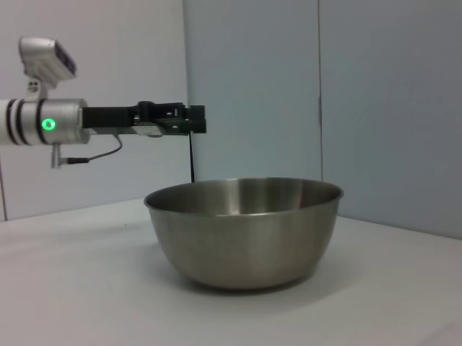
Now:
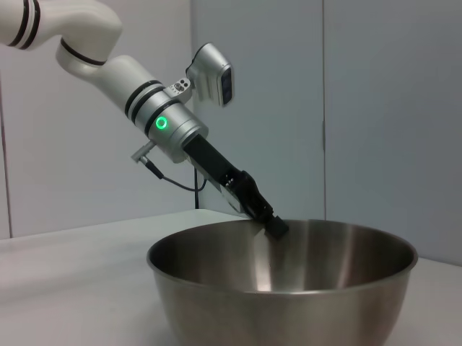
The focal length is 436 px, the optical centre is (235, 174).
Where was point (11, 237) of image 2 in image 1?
[6, 220]
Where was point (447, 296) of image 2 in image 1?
[446, 268]
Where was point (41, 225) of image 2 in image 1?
[36, 208]
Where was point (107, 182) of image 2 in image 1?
[102, 163]
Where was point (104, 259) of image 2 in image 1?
[100, 239]
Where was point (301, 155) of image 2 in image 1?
[297, 131]
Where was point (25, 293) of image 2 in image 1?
[21, 274]
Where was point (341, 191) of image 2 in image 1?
[339, 167]
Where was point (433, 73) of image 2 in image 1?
[431, 44]
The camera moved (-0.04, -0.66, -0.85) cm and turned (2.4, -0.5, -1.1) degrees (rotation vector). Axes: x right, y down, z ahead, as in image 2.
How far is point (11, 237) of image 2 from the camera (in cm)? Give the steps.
In image 1: (6, 220)
Lens distortion: small
Without the rotation = (6, 220) rotated by (-2.4, 0.5, 1.1) degrees = (9, 234)
Parallax in y = 234 - 237 = -3 px, too small to triangulate
Estimated depth ≈ 79.6 cm
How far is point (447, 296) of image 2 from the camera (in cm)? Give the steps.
In image 1: (446, 268)
Lens distortion: small
Without the rotation = (446, 268) rotated by (-2.4, 0.5, 1.1) degrees = (451, 292)
Parallax in x = 451 - 447 = 4 px, too small to triangulate
Estimated depth ≈ 48.6 cm
